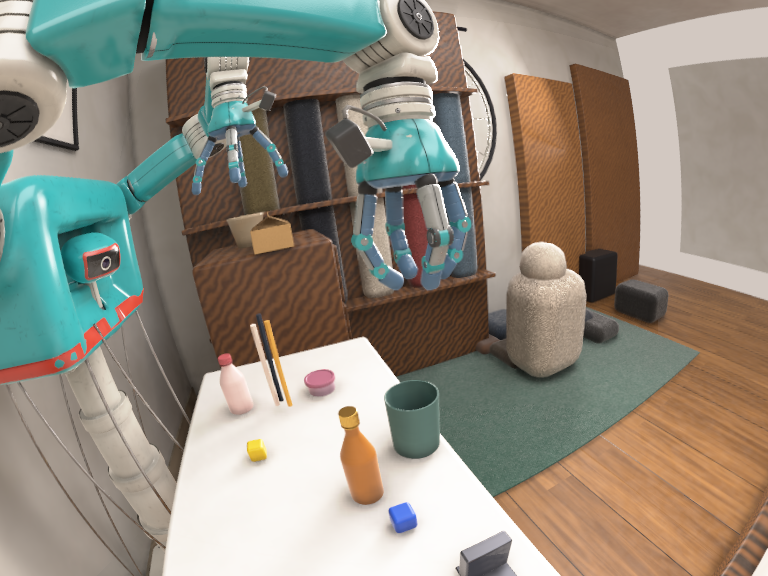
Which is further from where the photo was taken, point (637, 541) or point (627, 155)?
point (627, 155)

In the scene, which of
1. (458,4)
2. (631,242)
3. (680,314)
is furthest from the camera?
(631,242)

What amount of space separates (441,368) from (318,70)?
1.882m

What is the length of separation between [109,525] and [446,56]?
270.4 centimetres

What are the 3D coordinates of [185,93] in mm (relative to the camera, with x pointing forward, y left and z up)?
(1372, 996, 976)

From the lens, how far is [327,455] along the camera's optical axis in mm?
579

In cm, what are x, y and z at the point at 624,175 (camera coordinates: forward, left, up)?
(284.2, -243.8, 114.0)

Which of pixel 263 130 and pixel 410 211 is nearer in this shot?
pixel 263 130

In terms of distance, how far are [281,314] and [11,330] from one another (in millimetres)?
957

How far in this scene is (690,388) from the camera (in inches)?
54.53

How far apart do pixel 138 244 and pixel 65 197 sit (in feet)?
5.152

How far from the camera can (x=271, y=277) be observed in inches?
46.79

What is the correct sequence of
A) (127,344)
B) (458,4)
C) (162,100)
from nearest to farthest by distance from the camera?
(127,344) → (162,100) → (458,4)

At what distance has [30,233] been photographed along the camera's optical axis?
0.288 m

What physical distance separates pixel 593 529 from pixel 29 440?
1766 millimetres

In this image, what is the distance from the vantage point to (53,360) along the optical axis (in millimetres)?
325

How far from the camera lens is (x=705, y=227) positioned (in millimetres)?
3331

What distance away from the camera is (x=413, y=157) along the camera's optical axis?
23.9cm

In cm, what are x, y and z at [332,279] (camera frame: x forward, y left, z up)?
(126.3, 18.7, 3.1)

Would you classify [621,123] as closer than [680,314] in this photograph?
No

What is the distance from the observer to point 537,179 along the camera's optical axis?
243.9cm

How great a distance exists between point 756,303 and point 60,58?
4154mm

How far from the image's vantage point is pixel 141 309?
1.552 m
